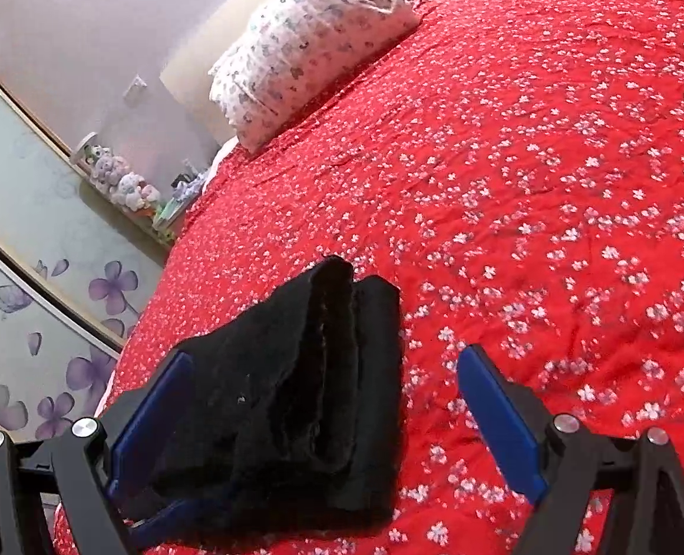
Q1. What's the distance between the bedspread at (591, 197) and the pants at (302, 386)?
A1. 23.4 centimeters

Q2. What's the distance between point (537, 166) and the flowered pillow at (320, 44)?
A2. 82.3 centimeters

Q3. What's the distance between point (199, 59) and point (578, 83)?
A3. 171.6 centimeters

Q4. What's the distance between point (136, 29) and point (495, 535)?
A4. 218.4 centimeters

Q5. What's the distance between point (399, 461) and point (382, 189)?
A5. 30.6 centimeters

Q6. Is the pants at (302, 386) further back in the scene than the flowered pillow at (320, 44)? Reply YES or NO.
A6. NO

